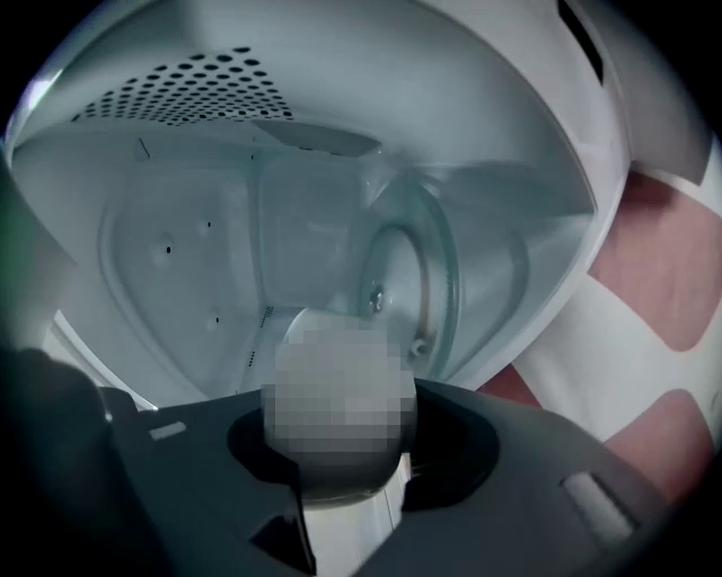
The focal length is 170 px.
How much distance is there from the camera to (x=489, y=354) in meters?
0.088

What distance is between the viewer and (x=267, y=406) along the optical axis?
0.173 feet

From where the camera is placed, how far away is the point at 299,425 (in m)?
0.051

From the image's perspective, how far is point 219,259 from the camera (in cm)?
17.1

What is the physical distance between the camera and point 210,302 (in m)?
0.161

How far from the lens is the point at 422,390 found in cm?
7.1

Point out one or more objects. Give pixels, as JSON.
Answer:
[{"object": "bowl", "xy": [341, 411]}]

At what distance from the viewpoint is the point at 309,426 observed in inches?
2.03

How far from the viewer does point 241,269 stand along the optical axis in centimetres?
21.7
